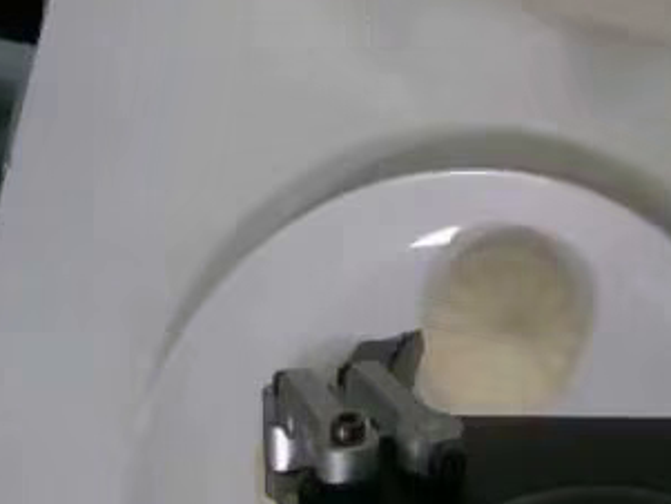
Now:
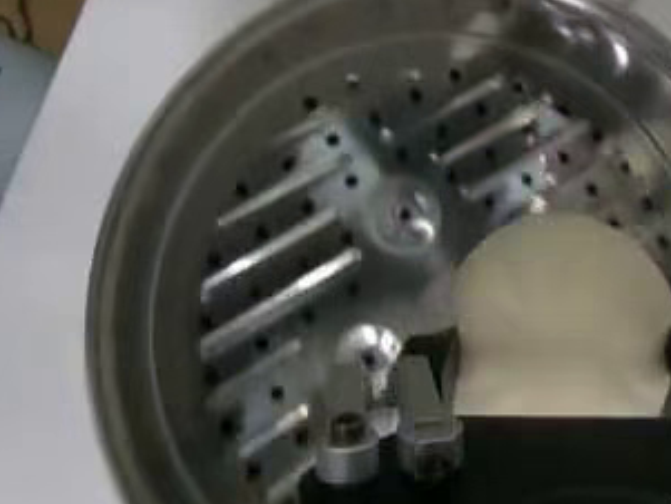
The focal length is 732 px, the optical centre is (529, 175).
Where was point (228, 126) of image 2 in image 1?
out of view
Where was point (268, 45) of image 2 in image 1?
out of view
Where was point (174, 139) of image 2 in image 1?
out of view
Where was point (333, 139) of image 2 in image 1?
out of view
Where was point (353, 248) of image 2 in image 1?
out of view
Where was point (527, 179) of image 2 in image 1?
out of view
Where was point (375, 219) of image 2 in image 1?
out of view
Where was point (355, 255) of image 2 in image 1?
out of view
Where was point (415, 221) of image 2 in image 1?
out of view
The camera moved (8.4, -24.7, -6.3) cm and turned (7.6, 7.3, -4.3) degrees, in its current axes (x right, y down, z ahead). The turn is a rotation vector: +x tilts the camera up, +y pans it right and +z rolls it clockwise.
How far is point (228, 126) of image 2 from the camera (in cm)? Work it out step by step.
Match in image 1: out of view, so can't triangulate
Depth ≈ 35.3 cm
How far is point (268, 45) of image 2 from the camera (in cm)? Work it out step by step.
Match in image 1: out of view, so can't triangulate
Depth ≈ 32.0 cm
